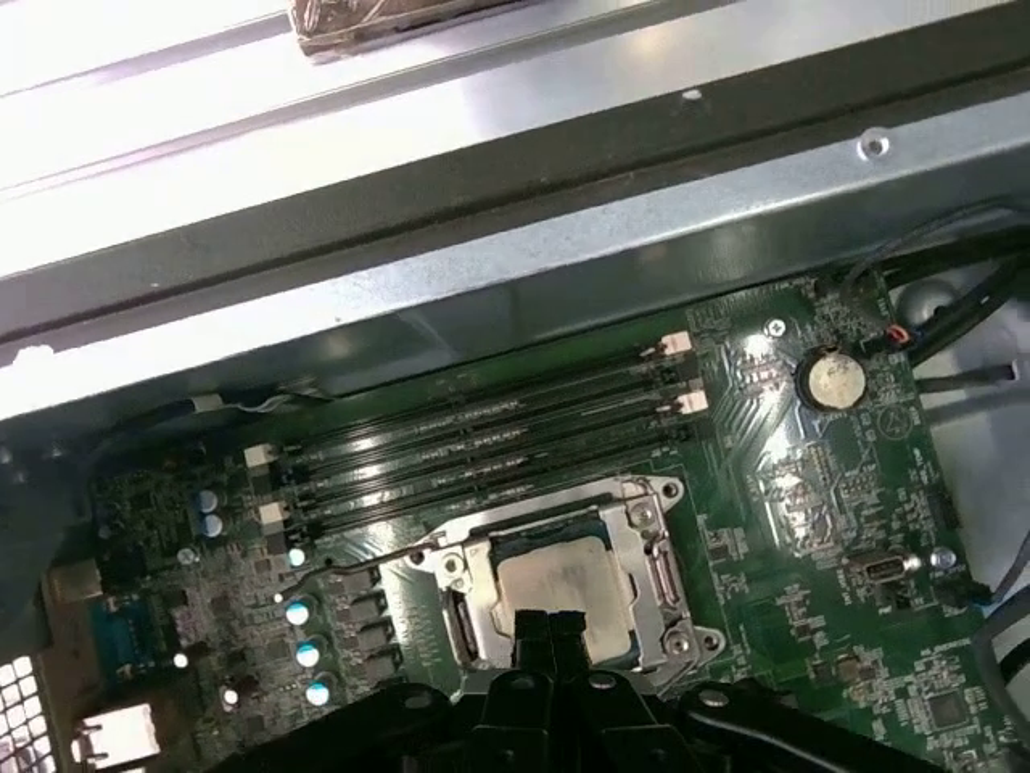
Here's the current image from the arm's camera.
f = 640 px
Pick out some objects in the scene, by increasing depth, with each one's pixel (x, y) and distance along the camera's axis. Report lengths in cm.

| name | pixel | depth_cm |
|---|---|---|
| black cable | [158, 416] | 18.1 |
| black cable | [934, 226] | 19.0 |
| black cable | [1016, 609] | 19.4 |
| black cable | [1021, 561] | 20.5 |
| silver CPU processor | [602, 549] | 22.1 |
| green motherboard | [813, 527] | 22.7 |
| black cable | [1017, 659] | 22.8 |
| black cable | [955, 321] | 23.6 |
| black cable | [985, 376] | 24.2 |
| black cable | [903, 269] | 24.3 |

